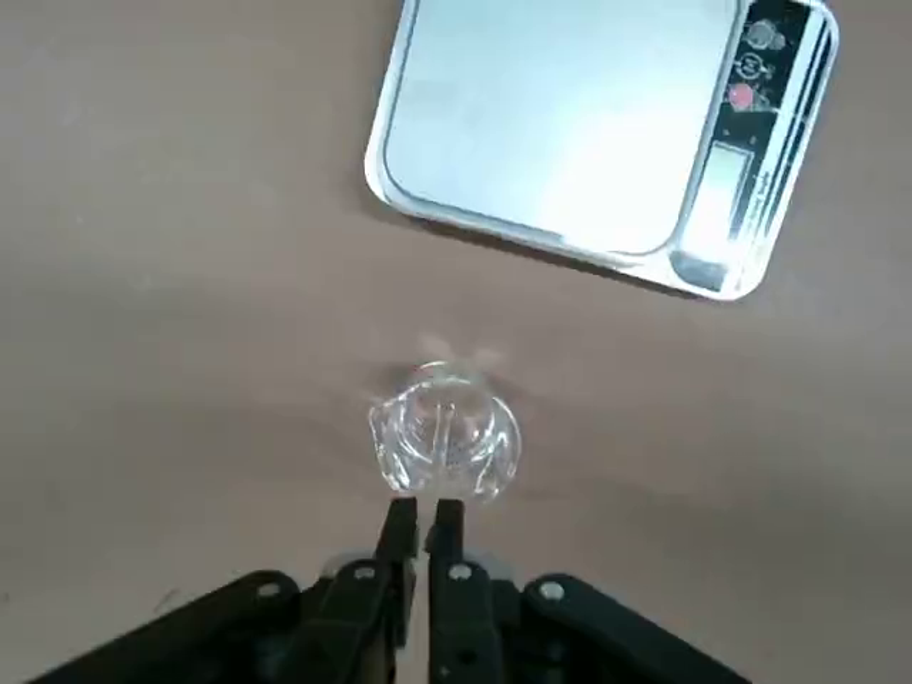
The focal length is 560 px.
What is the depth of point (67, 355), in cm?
28.8
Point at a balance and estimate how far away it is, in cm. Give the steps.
Position in the image: (624, 136)
Endpoints: (392, 53), (800, 159)
Size in the image = √((800 - 392)² + (159 - 53)²) = 422 px
True size ≈ 20.0 cm
Distance = focal length · true size / size in the image = 560 · 20.0 / 422 = 26.5 cm
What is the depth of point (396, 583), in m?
0.118
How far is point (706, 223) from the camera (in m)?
0.269
